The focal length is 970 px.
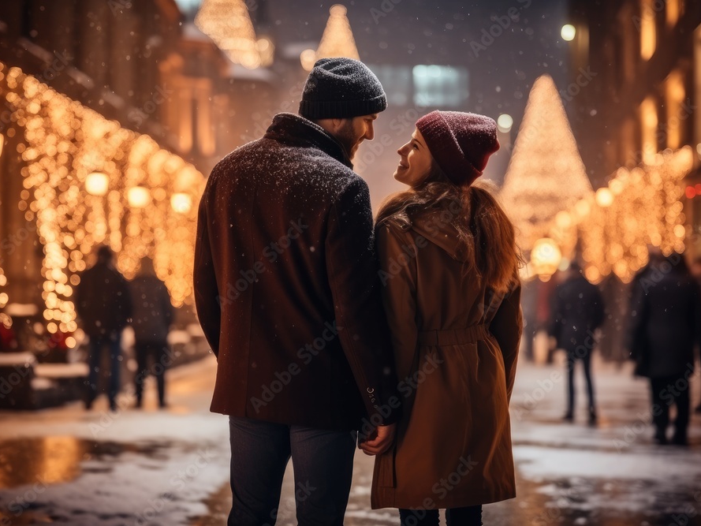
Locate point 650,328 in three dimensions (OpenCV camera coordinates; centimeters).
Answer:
(320, 70, 1041)

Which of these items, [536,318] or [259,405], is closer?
[259,405]

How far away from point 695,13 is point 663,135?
18.6 feet

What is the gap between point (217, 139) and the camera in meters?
43.0

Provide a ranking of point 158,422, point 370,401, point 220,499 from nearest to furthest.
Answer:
point 370,401 < point 220,499 < point 158,422

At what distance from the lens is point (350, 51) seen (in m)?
43.7

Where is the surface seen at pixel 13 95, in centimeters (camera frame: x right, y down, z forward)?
(-603, -299, 1725)

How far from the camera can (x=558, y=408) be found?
13378 millimetres

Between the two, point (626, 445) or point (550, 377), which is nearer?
point (626, 445)

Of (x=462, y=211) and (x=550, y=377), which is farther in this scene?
(x=550, y=377)

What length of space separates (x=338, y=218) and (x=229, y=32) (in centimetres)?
4130

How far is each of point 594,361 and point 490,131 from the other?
67.1 feet

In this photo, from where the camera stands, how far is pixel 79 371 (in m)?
13.6

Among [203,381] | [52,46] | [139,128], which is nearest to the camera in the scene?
[203,381]

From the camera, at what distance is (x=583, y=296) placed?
12834 mm

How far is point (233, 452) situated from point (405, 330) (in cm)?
79

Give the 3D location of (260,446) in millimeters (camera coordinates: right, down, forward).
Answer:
(-329, 672, 3542)

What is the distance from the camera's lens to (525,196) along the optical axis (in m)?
56.2

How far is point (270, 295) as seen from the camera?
136 inches

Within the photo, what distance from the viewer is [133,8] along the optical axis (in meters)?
30.7

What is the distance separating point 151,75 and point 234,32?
409 inches

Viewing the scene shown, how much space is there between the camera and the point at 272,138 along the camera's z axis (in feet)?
12.0

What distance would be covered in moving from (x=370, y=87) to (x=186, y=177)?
90.8 ft
